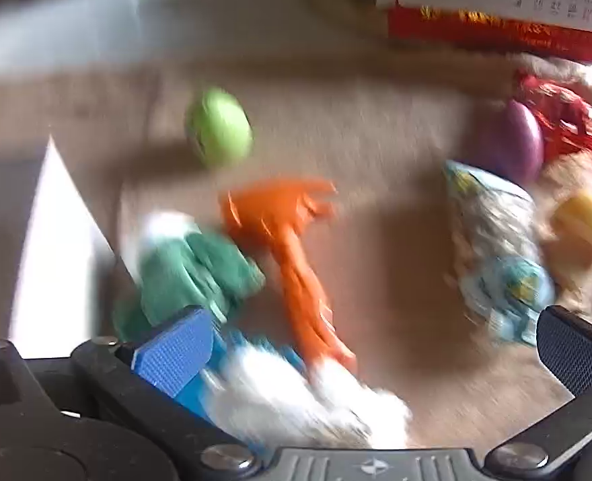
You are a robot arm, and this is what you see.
Operator: What is the depth value of pixel (75, 44)?
Robot: 41.6 cm
Operator: Estimate the distance that separates pixel (212, 236) and pixel (75, 44).
Robot: 28.3 cm
Operator: depth from camera for pixel (119, 64)
Robot: 39.8 cm
Operator: I want to know how far pixel (97, 387) is from pixel (119, 64).
Robot: 37.8 cm
Operator: Depth to pixel (212, 236), please.
Robot: 27.7 cm
Operator: How far away does pixel (422, 282) sit from the point where this was shot?
Robot: 30.3 cm
Operator: Depth reading at pixel (103, 223)?
Robot: 32.1 cm
Operator: At what distance from the camera does pixel (97, 387) appear?
Robot: 8.7 cm
